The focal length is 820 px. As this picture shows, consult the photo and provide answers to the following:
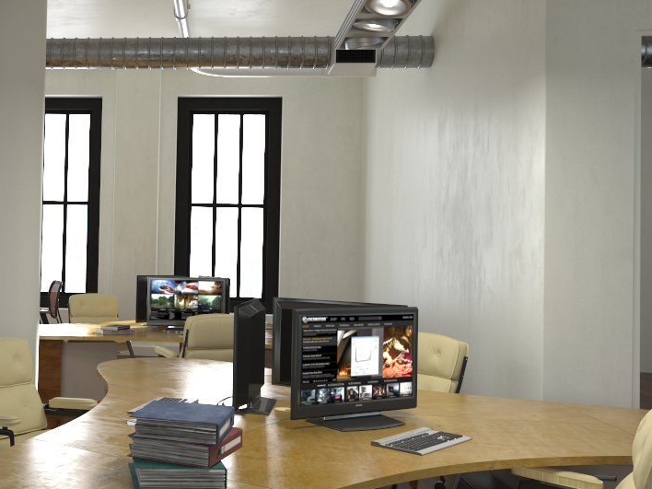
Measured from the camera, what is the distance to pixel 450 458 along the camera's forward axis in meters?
3.50

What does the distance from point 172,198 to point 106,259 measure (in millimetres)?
1376

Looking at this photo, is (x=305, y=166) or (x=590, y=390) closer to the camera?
(x=590, y=390)

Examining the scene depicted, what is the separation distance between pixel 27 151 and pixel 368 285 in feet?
22.4

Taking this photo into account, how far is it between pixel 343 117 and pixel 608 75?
700 cm

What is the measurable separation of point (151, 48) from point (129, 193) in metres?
4.12

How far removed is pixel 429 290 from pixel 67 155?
654 cm

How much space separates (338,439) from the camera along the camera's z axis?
368cm

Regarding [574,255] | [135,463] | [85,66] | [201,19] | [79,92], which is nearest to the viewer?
[135,463]

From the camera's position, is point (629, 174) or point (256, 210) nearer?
point (629, 174)

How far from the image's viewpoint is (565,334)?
5730 millimetres

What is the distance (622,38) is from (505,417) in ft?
8.94

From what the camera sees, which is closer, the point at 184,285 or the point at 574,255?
the point at 574,255

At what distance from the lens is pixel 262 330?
4.54 meters

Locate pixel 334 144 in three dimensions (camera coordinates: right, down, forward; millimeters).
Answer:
(110, -1497, 12552)

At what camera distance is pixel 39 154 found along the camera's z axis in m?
5.76

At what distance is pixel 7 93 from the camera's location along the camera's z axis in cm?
556

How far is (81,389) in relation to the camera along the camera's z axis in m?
7.65

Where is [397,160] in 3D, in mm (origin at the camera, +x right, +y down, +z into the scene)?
(805, -991, 10115)

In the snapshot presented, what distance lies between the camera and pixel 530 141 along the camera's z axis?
597 cm

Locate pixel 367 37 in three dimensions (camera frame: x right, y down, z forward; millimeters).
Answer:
(244, -1273, 5212)

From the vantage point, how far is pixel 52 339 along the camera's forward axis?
7268mm

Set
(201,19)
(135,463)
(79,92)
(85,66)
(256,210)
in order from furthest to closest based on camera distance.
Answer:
(256,210), (79,92), (201,19), (85,66), (135,463)
